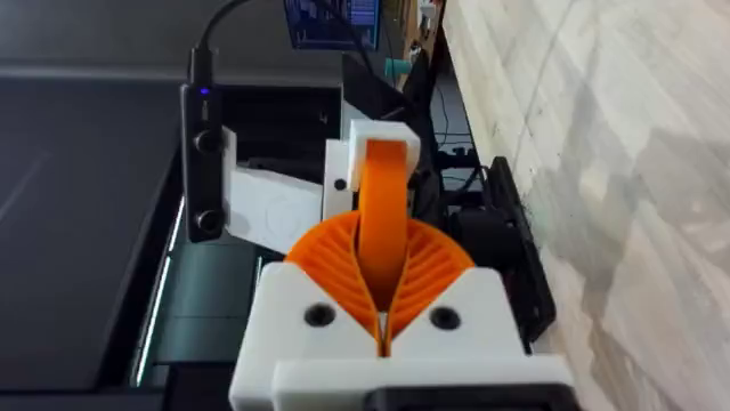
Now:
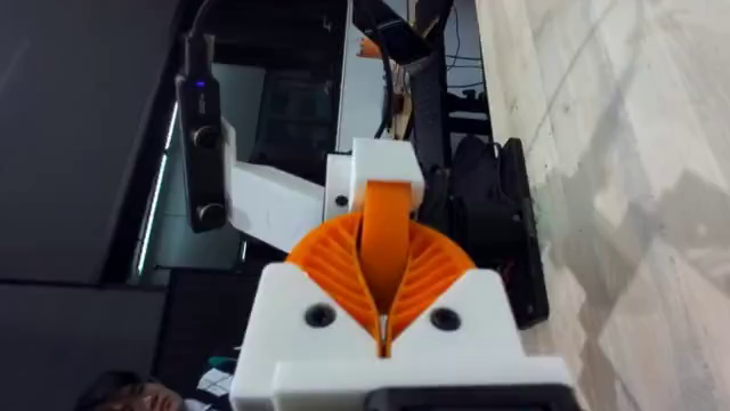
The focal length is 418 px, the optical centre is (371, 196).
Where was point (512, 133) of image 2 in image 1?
[497, 152]
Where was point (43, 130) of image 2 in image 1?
[50, 232]
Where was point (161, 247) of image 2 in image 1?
[163, 347]
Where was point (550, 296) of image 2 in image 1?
[554, 292]
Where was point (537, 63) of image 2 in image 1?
[510, 85]
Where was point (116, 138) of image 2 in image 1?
[121, 235]
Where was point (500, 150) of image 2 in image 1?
[487, 171]
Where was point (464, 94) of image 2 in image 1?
[454, 151]
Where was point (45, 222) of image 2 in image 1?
[43, 324]
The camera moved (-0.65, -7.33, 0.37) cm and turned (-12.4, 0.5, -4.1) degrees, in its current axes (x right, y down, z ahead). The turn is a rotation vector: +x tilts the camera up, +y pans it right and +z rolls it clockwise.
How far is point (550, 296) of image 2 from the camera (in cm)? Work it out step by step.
Match in image 1: (554, 292)
Lens distortion: small
With the camera's turn undone = (554, 292) rotated by (12.4, -0.5, 4.1) degrees = (541, 212)
Disparity in y = 212 - 296 = -84 px
Pixels from centre = 212 - 196 = 16 px
Depth = (focal length · move down - pixels from centre · move ahead) / disparity = (418 · (-7.33) - 16 · 0.37) / (-84) = (-3063.94 - 5.92) / (-84) = -3069.86 / (-84) = 36.5 cm
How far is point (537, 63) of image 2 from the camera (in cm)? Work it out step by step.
Match in image 1: (510, 85)
Lens distortion: small
With the camera's turn undone = (510, 85) rotated by (12.4, -0.5, 4.1) degrees = (529, -7)
Disparity in y = -7 - 63 = -70 px
Pixels from centre = -7 - 196 = -203 px
Depth = (focal length · move down - pixels from centre · move ahead) / disparity = (418 · (-7.33) - (-203) · 0.37) / (-70) = (-3063.94 - (-75.11)) / (-70) = -2988.83 / (-70) = 42.7 cm
